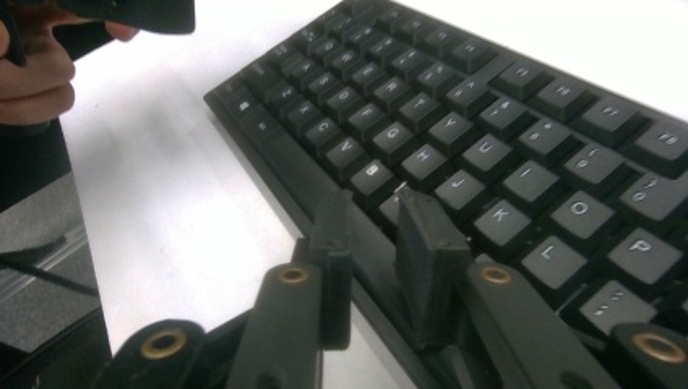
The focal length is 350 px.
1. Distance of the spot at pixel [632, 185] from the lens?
~110 mm.
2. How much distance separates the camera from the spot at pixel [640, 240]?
~100 mm.
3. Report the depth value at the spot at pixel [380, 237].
~122 mm.
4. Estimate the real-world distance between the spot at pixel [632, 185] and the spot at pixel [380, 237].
~81 mm.
